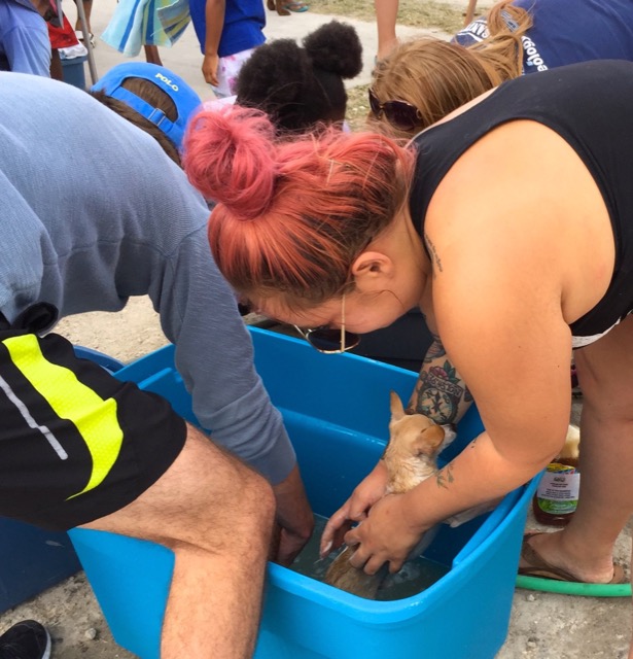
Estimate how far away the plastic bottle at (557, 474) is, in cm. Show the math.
Endpoints: (578, 427), (545, 526)
Real size ~ 21.3 cm
Size in the image = sqrt((578 - 545)**2 + (526 - 427)**2) = 104 px
Focal length ~ 750 px
Distance from the camera = focal length * real size / size in the image = 750 * 21.3 / 104 = 153.6 cm
